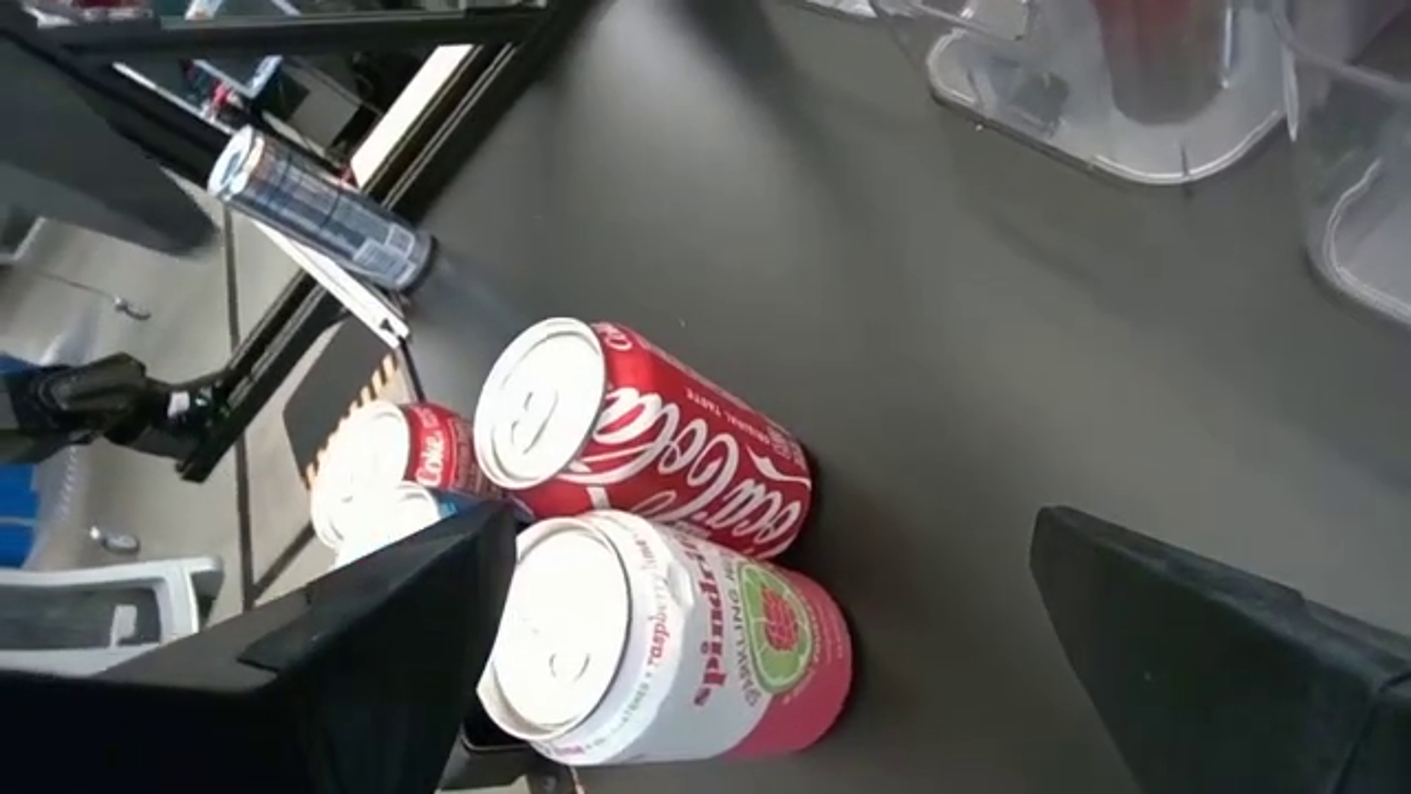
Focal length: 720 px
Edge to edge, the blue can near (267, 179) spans 4.9 cm.
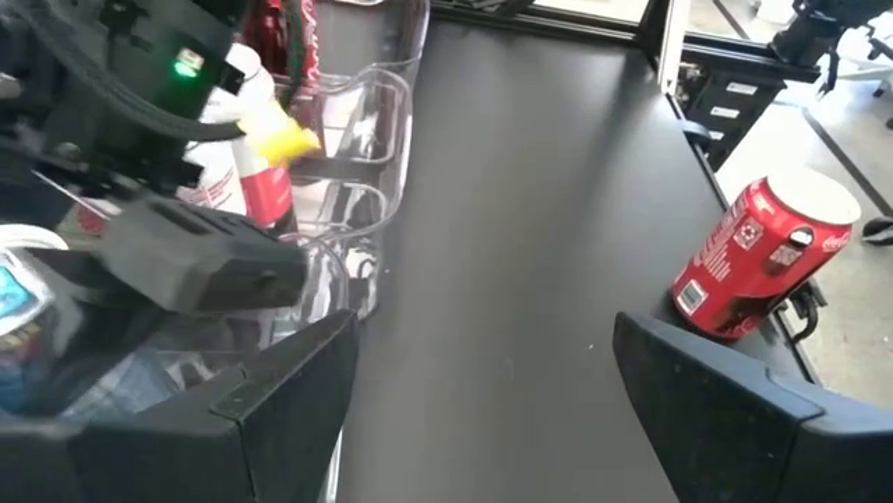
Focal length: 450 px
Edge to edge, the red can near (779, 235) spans 6.3 cm.
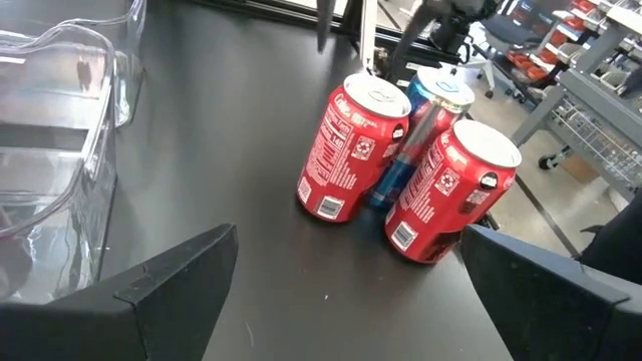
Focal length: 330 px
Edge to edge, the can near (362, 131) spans 6.1 cm.
